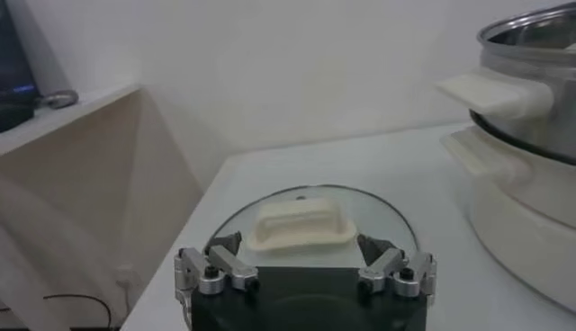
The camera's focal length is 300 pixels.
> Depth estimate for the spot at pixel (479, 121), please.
Depth: 278 mm.
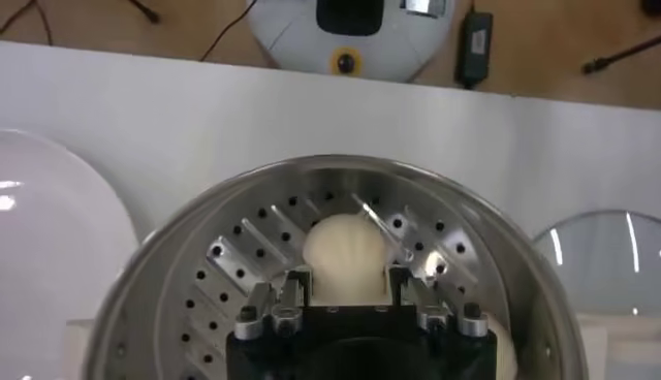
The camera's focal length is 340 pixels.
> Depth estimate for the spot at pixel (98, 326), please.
Depth: 191 mm.
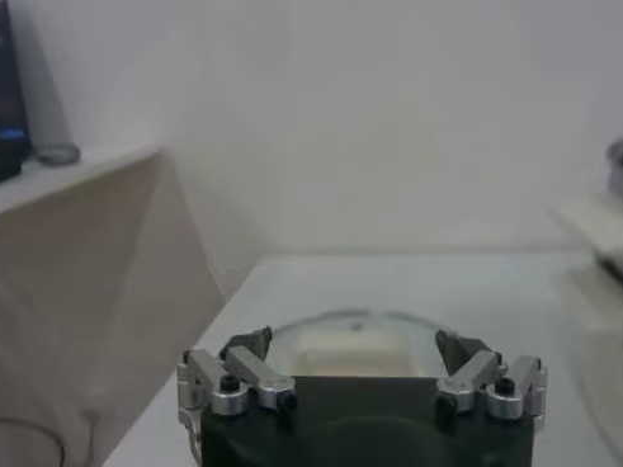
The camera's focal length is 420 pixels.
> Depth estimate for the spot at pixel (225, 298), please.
Depth: 806 mm.
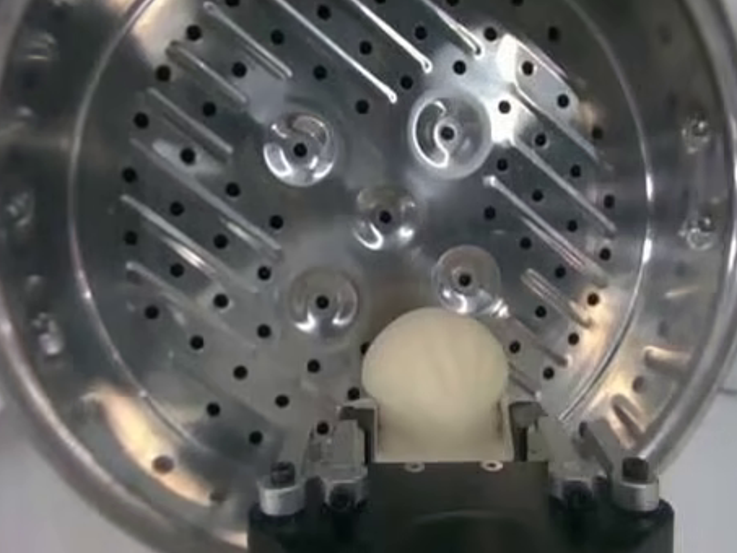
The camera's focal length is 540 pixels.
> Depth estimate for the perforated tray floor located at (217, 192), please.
Depth: 262 mm.
